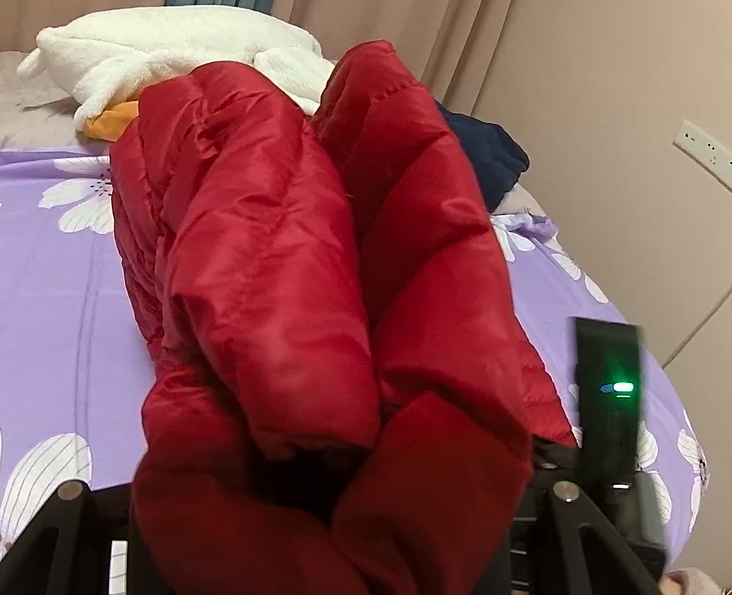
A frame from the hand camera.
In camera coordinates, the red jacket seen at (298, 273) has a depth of 7 cm.
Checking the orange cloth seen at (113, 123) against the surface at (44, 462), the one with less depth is the surface at (44, 462).
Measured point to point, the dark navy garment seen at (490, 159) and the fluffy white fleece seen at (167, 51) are 55 cm apart.
